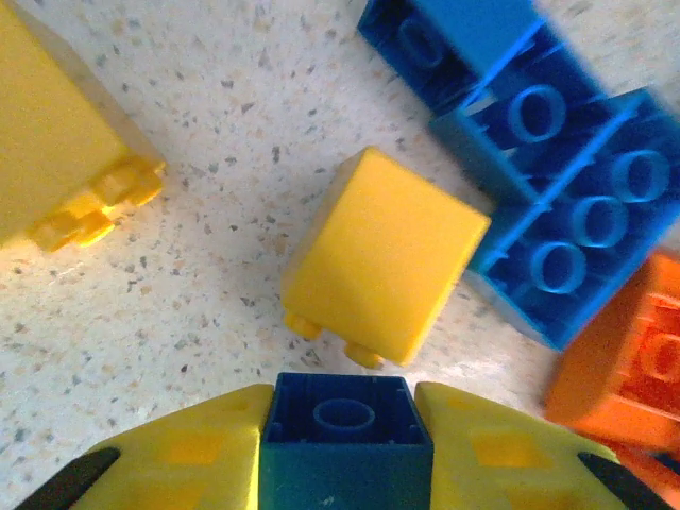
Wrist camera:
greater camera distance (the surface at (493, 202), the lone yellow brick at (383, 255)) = the surface at (493, 202)
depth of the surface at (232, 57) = 4.3 inches
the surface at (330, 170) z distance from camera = 4.6 inches
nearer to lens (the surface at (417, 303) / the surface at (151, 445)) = the surface at (151, 445)
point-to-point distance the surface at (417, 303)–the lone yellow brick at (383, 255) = 0.5 inches
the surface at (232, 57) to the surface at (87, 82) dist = 1.4 inches
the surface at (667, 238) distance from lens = 5.3 inches
